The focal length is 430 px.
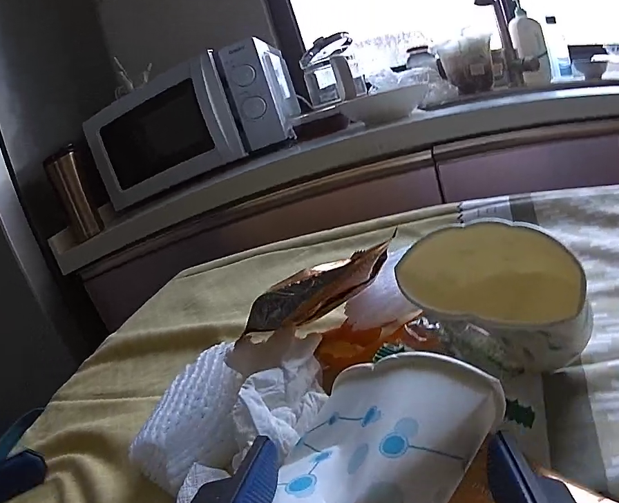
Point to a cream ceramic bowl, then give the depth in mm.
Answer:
(494,282), 157 mm

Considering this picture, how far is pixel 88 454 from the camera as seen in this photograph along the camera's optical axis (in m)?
0.246

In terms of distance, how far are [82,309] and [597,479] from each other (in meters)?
0.936

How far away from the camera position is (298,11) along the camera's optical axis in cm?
118.1

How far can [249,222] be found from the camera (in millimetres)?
709

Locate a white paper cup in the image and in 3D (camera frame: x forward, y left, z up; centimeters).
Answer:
(377,468), at (9.5, -1.6, -5.4)

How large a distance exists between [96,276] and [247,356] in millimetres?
702

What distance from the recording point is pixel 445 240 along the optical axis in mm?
175

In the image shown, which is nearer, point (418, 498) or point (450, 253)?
point (418, 498)

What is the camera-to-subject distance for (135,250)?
29.65 inches

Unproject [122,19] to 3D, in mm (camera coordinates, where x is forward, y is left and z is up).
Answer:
(1105, 608, 755)

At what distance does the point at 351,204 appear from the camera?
67.6cm

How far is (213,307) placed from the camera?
39.8 centimetres

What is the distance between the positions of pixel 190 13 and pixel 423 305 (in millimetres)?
1264

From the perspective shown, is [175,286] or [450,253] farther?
[175,286]

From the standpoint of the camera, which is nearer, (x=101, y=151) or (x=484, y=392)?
(x=484, y=392)

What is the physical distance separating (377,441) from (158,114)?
0.890 metres

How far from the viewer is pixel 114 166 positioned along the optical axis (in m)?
0.913

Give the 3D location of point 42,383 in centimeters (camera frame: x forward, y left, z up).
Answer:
(79.5, 62.2, -25.6)

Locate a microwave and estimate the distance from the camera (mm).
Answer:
(170, 137), 861 mm
